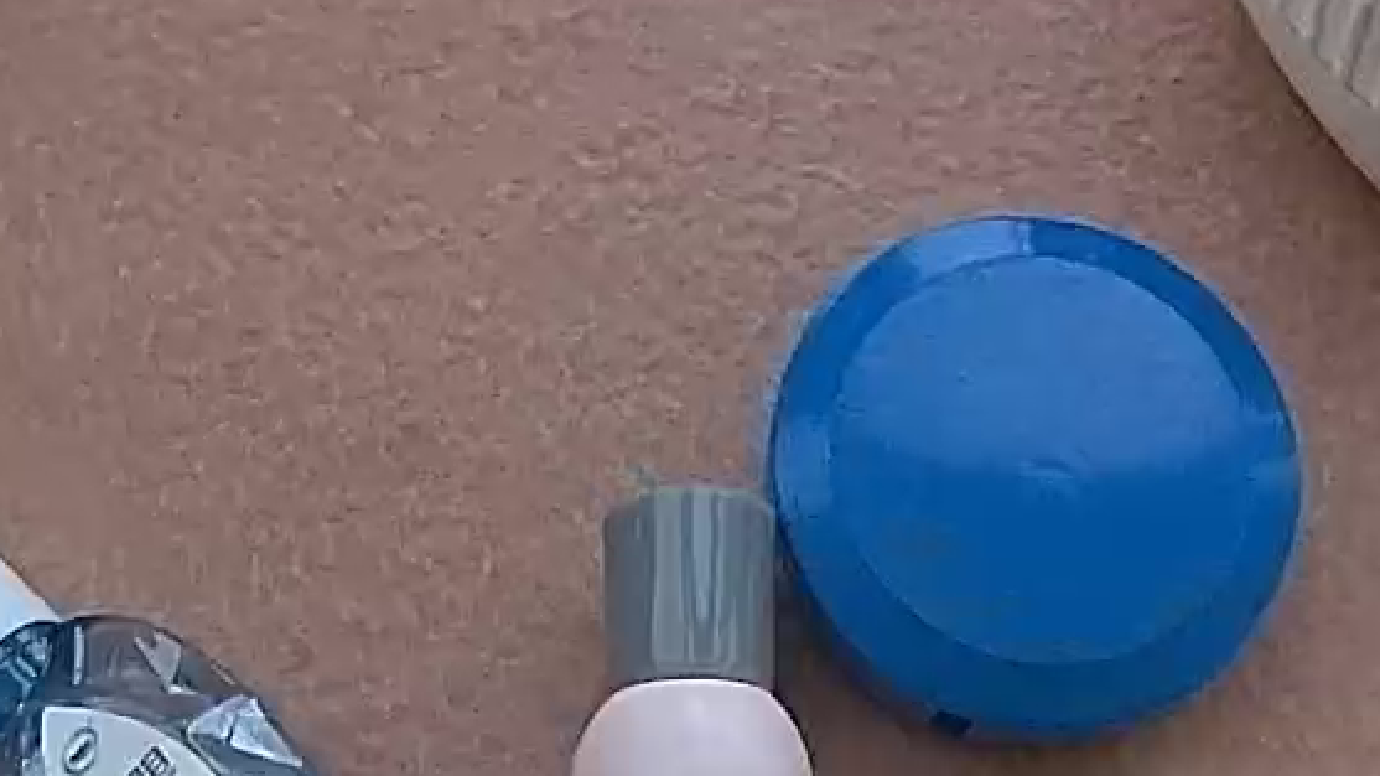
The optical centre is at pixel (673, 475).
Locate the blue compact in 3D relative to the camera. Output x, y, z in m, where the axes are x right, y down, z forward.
[0.032, -0.002, 0.133]
